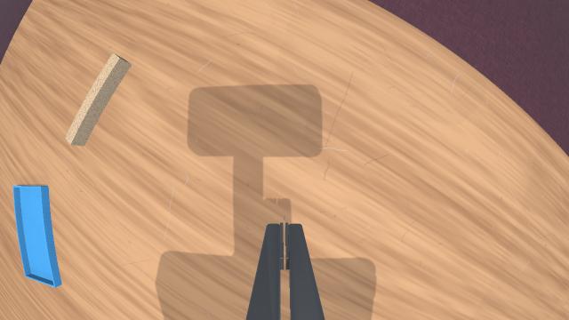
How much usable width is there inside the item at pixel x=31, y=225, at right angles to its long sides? 2 inches.
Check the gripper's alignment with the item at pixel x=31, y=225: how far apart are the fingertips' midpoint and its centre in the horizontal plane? 10 inches.
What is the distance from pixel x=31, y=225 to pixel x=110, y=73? 7 inches.
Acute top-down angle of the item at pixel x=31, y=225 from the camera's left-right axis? 88°.
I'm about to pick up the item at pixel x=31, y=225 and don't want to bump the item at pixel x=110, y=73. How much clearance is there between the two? 2 inches.
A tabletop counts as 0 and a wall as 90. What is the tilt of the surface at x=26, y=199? 0°.
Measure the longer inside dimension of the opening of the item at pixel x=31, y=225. 4 inches.
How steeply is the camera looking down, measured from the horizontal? 85°.
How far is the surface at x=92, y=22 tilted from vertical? 90°.
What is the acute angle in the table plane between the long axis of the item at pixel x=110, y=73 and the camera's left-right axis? 54°.
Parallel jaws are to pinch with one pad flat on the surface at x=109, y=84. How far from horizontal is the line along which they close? 1°.
